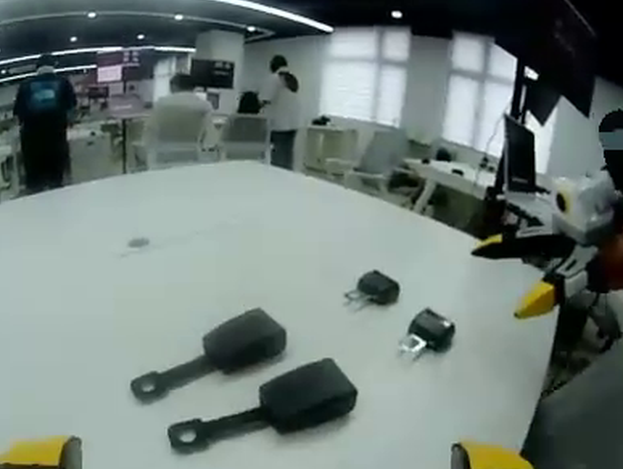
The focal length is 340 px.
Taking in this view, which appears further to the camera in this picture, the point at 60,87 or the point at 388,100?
the point at 388,100

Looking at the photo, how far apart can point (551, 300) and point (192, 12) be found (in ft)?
19.89

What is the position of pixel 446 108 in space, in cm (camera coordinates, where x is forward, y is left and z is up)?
(444.4, -197.6, 183.5)

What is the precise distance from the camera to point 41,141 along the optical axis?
1.82 meters

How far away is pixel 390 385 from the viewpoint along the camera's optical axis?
1.037 feet

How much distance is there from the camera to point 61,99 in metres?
1.86

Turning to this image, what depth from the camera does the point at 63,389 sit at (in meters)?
0.22

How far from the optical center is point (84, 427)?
19.8 cm

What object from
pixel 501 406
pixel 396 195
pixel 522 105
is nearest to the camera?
pixel 501 406

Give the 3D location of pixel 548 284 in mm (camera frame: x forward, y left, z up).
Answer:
(286, -244, -39)

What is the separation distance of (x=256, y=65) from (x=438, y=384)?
6.83 metres

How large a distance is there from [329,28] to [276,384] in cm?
613.4

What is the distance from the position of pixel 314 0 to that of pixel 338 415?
5.73 meters

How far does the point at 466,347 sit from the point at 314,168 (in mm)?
3721

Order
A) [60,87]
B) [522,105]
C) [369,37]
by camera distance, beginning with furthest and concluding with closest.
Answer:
[369,37] → [60,87] → [522,105]

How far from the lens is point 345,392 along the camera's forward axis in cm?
26.8

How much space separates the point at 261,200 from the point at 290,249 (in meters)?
0.28

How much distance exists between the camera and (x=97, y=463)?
6.81 inches

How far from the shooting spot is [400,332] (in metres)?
0.41

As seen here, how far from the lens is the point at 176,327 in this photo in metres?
0.34

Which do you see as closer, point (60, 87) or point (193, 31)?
point (60, 87)

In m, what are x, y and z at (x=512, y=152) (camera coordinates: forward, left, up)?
(0.899, -0.619, 0.267)

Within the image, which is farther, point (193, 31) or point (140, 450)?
point (193, 31)
